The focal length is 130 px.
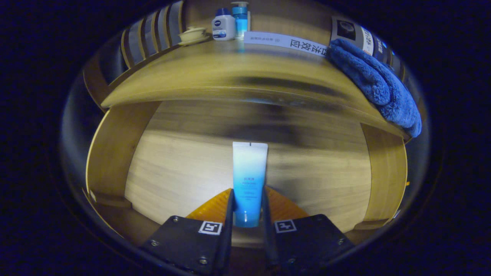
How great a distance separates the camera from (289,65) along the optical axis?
4.18 inches

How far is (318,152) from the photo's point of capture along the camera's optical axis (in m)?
0.178

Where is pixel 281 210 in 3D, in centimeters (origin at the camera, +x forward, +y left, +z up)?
(8.9, -2.7, -6.4)

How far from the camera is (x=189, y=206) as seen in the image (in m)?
0.144

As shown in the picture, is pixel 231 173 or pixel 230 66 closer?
pixel 230 66

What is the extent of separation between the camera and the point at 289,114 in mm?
211

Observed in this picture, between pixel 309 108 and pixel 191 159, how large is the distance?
0.174 metres

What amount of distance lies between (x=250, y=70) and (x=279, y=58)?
0.197 feet

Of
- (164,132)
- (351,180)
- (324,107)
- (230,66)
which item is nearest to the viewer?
(324,107)

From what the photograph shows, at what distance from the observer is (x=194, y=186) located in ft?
0.520

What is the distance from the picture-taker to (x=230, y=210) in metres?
0.094

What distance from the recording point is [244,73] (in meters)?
0.094

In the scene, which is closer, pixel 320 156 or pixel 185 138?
pixel 320 156

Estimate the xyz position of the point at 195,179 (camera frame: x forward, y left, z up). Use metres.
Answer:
(0.163, 0.078, -0.061)

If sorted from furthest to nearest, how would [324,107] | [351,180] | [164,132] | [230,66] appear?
[164,132], [351,180], [230,66], [324,107]

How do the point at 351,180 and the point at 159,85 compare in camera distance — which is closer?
the point at 159,85

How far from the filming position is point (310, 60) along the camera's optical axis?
0.124m

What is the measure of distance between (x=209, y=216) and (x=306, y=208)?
0.442 feet

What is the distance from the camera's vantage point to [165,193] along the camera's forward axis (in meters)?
0.151

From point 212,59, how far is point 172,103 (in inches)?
6.80

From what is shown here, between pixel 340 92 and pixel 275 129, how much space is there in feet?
0.409

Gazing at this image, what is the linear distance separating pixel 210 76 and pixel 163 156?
0.558 feet

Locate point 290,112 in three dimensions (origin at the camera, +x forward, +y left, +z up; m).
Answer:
(0.214, -0.076, 0.064)
